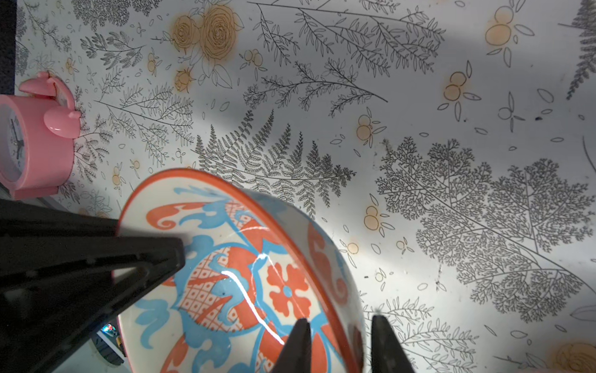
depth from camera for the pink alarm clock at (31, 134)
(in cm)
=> Maybe 35.4cm.
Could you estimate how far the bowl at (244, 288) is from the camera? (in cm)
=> Looks like 15.1cm.
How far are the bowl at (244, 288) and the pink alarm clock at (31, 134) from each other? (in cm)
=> Roughly 34.6cm in a straight line.
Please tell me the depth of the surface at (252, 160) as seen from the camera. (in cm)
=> Roughly 25.0cm from the viewpoint.
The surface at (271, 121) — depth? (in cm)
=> Close to 23.5cm.
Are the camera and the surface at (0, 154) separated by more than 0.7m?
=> no
